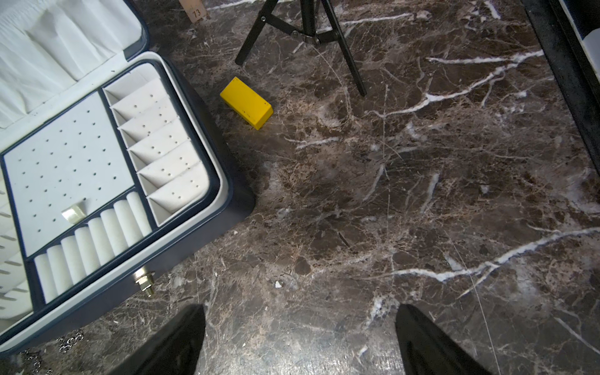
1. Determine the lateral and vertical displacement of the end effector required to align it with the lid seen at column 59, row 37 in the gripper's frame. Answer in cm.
left 19.7 and up 11.8
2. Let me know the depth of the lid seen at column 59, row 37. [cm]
17.2
